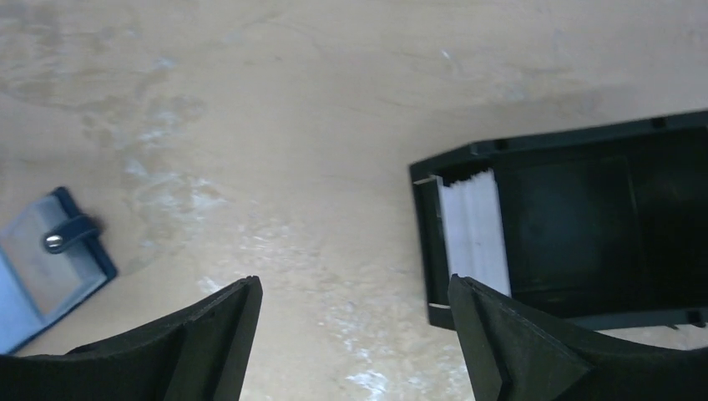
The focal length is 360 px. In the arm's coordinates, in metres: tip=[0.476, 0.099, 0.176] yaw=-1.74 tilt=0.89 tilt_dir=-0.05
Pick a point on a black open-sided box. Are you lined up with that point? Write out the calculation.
Black open-sided box: at (603, 185)
Spot straight below the gripper: (383, 250)
Error right in the image ≈ 0.174 m
Error up in the image ≈ 0.052 m
Image right, in the arm's axes = (cos(yaw), sin(yaw)) = (cos(-1.74), sin(-1.74)) = (-0.168, -0.986)
Image up, in the arm's axes = (-sin(yaw), cos(yaw)) = (0.986, -0.168)
Move = error right × image right + error up × image up = 0.174 × (-0.168, -0.986) + 0.052 × (0.986, -0.168) = (0.022, -0.180) m
New position = tip + move = (0.476, 0.099) + (0.022, -0.180) = (0.498, -0.081) m
Length of the move = √(0.022² + (-0.180)²) = 0.181 m
Lined up (within 0.02 m)? 0.181 ≥ 0.02, so no
